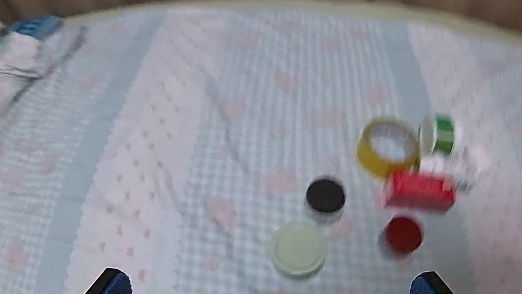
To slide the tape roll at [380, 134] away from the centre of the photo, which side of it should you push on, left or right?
Left.
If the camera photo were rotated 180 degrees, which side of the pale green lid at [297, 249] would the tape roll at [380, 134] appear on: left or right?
Left.
